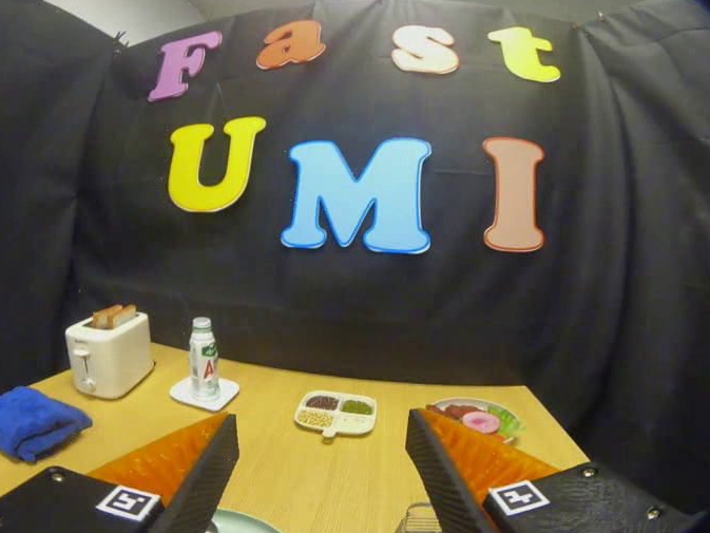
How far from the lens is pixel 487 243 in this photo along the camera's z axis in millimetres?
791

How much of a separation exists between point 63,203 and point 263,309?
2.791ft

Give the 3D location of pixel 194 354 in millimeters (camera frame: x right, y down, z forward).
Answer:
(-316, 200, 615)

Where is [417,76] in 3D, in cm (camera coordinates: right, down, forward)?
(18.5, -59.2, 80.2)

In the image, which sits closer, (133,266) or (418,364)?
(418,364)

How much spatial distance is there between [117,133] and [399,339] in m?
1.19

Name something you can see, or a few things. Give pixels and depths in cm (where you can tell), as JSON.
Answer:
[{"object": "blue cloth", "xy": [29, 421]}, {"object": "bottle", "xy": [204, 359], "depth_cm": 61.8}, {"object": "table", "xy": [327, 489], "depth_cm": 39.6}, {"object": "divided snack tray", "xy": [336, 413], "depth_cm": 62.3}, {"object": "white toaster", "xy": [108, 355], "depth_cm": 53.2}]

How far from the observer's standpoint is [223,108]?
2.846 feet

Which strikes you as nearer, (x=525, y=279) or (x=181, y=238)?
(x=525, y=279)

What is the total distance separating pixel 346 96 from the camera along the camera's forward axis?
0.83 m

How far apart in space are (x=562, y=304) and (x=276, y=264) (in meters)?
0.75

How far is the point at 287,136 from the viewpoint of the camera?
2.777 feet

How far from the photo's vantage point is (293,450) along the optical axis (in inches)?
19.57

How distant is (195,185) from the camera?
87.7 cm

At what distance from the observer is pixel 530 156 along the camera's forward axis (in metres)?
0.77

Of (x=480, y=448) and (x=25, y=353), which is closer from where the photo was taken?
(x=480, y=448)

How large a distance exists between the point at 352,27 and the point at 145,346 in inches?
46.12

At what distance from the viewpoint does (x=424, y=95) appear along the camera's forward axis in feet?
2.63
